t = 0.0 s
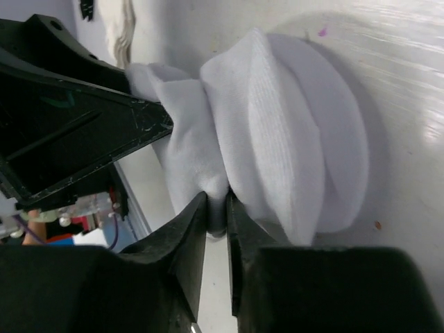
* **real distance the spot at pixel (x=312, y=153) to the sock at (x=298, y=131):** 0.009 m
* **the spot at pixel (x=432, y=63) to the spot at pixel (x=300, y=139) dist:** 0.040 m
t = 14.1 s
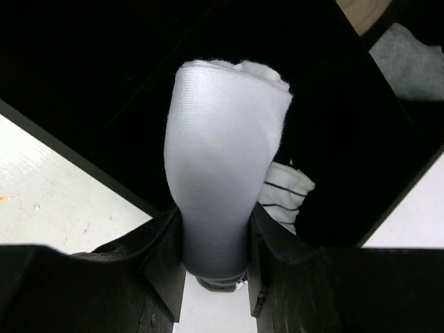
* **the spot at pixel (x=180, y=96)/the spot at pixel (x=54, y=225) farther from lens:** the spot at pixel (x=54, y=225)
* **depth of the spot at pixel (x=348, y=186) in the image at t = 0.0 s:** 0.093 m
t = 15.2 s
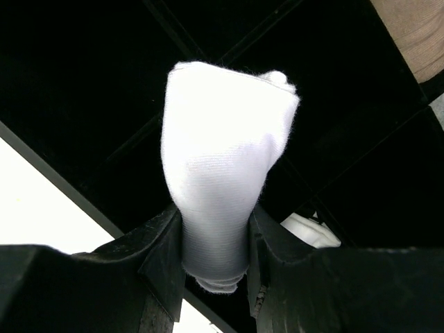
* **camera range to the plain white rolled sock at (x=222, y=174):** 0.103 m
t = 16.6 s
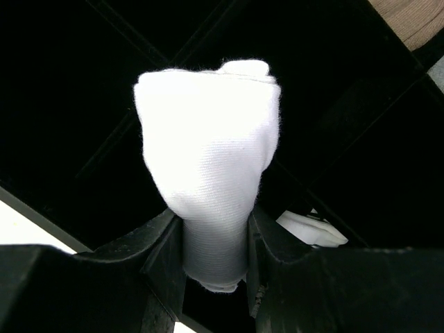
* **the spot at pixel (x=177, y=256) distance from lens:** 0.102 m
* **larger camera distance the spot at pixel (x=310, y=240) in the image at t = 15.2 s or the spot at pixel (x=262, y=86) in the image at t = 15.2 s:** the spot at pixel (x=310, y=240) in the image at t = 15.2 s
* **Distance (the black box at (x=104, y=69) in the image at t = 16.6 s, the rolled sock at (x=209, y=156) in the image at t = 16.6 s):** 0.106 m
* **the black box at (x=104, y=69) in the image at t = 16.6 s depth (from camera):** 0.160 m
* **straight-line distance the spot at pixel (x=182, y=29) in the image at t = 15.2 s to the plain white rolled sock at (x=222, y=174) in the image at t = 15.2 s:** 0.072 m
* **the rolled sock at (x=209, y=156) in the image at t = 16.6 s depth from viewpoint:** 0.097 m
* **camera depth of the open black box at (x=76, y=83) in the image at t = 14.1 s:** 0.173 m
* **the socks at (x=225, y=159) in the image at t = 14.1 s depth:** 0.104 m
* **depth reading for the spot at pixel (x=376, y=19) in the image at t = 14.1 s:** 0.181 m
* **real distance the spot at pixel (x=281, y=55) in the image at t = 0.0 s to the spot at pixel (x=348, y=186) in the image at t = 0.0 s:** 0.054 m
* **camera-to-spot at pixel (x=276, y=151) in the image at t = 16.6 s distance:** 0.176 m
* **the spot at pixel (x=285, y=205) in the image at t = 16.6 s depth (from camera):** 0.142 m
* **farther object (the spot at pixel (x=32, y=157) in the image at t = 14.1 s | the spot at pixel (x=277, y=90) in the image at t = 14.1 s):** the spot at pixel (x=32, y=157) in the image at t = 14.1 s
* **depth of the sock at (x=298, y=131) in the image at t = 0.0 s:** 0.091 m
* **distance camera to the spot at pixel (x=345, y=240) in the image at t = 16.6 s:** 0.169 m
